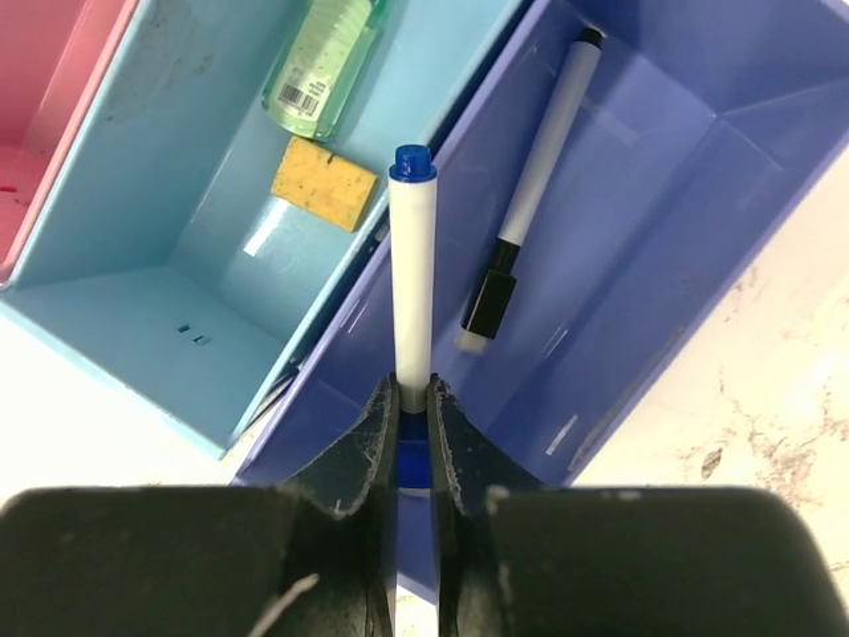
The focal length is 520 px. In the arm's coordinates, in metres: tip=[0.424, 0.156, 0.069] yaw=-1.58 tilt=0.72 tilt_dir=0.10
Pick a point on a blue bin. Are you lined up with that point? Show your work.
Blue bin: at (714, 116)
Spot straight below the gripper: (415, 391)
Gap right in the image ≈ 0.096 m
Gap up in the image ≈ 0.084 m
Image right, in the arm's axes = (cos(yaw), sin(yaw)) = (cos(-1.58), sin(-1.58)) = (-0.009, -1.000)
Image up, in the arm's axes = (-sin(yaw), cos(yaw)) = (1.000, -0.009)
Move = gap right × image right + gap up × image up = 0.096 × (-0.009, -1.000) + 0.084 × (1.000, -0.009) = (0.083, -0.097) m
Target = tip + move = (0.424, 0.156) + (0.083, -0.097) = (0.507, 0.059) m
Distance to move = √(0.083² + (-0.097)²) = 0.128 m
Lined up (within 0.02 m)? 0.128 ≥ 0.02, so no
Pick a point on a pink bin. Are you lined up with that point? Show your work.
Pink bin: at (57, 43)
Spot straight below the gripper: (415, 391)
Gap right in the image ≈ -0.137 m
Gap up in the image ≈ 0.115 m
Image right, in the arm's axes = (cos(yaw), sin(yaw)) = (cos(-1.58), sin(-1.58)) = (-0.009, -1.000)
Image up, in the arm's axes = (-sin(yaw), cos(yaw)) = (1.000, -0.009)
Move = gap right × image right + gap up × image up = -0.137 × (-0.009, -1.000) + 0.115 × (1.000, -0.009) = (0.116, 0.136) m
Target = tip + move = (0.424, 0.156) + (0.116, 0.136) = (0.540, 0.292) m
Distance to move = √(0.116² + 0.136²) = 0.179 m
Lined up (within 0.02 m)? 0.179 ≥ 0.02, so no
